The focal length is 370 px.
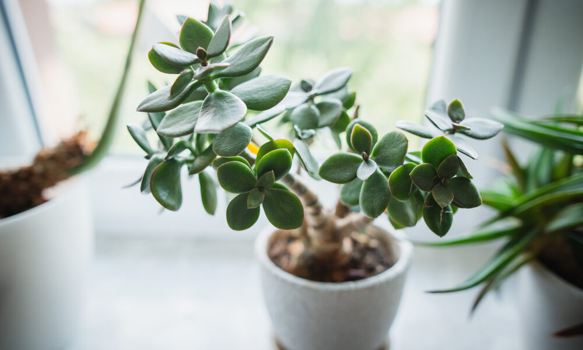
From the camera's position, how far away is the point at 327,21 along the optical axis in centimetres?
72

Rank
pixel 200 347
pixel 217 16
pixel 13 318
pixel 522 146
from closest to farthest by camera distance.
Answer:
pixel 217 16
pixel 13 318
pixel 200 347
pixel 522 146

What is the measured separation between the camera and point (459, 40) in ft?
2.06

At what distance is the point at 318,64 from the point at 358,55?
0.09m

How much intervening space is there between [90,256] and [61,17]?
0.52 meters

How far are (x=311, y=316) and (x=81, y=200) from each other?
365mm

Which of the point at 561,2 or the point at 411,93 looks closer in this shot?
the point at 561,2

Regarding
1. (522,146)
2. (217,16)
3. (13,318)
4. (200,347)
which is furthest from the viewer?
(522,146)

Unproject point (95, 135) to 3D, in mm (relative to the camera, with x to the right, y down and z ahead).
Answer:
(-456, -93, 850)

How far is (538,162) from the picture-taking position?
1.86 feet

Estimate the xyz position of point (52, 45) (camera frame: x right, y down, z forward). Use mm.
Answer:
(-503, -272, 768)

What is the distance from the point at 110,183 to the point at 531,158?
0.80 m

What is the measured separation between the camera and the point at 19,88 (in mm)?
752

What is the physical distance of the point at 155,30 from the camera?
0.74 m

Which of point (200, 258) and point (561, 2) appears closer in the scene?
point (561, 2)

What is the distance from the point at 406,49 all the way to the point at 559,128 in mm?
368

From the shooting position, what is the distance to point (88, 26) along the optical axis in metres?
0.78

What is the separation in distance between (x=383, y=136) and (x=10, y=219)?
0.45 m

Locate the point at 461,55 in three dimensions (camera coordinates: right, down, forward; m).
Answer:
(0.30, -0.21, 0.64)

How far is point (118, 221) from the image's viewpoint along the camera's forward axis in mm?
820

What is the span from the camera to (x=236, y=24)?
37cm

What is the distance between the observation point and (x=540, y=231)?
1.63ft

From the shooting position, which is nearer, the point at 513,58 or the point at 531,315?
the point at 531,315
